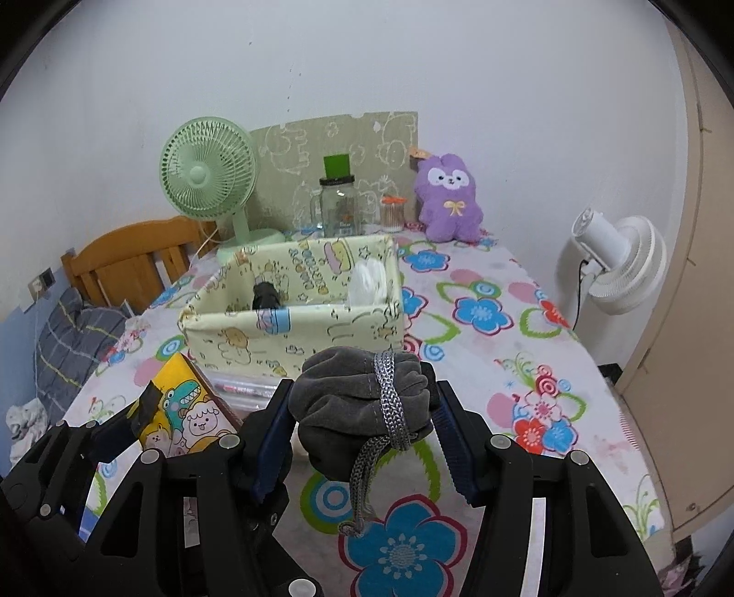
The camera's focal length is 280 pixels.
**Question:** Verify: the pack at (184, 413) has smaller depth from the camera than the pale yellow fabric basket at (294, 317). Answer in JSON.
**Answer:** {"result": true}

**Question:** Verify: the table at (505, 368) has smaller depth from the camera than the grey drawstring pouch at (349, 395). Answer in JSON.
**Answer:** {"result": false}

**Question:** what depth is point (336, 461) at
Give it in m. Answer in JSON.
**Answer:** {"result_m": 0.093}

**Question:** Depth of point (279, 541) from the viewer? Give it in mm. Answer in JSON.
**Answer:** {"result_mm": 146}

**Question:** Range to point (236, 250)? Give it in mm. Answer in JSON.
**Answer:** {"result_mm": 576}

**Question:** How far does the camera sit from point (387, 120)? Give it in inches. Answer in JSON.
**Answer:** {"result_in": 21.3}

